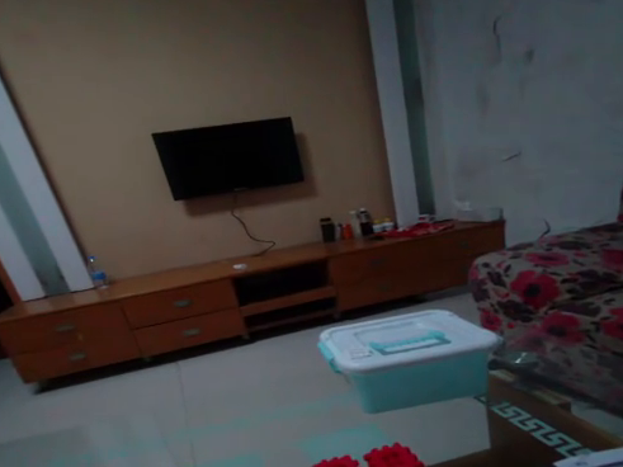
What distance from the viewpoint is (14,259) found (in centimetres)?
186.2

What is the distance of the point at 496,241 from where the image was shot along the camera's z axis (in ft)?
8.365

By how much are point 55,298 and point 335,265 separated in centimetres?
155.0

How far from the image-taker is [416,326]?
27.26 inches

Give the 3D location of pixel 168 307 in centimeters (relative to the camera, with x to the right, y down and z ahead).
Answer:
(-66.7, 45.3, 176.3)

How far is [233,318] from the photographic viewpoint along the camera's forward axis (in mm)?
1890

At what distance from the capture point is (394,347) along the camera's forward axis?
617 millimetres

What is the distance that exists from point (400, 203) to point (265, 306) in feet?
4.280

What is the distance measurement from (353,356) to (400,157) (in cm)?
233.9

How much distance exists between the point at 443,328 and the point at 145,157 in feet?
6.172

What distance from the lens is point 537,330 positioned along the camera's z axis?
117.6cm

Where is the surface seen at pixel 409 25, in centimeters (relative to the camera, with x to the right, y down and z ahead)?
(48.0, -139.3, 247.6)

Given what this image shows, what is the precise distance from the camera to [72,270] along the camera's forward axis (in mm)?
1999

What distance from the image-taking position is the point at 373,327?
27.98 inches

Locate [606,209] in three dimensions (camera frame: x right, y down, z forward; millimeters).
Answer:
(1340, -117, 2099)

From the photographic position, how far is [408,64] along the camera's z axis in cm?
255.1

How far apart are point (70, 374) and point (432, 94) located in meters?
2.754
